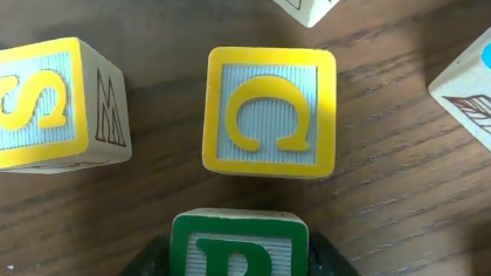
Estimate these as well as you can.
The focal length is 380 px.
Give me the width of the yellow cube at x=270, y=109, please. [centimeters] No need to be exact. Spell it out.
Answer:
three centimetres
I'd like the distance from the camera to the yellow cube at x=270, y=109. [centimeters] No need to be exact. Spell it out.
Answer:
nine centimetres
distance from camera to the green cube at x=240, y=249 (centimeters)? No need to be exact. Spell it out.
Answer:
eight centimetres
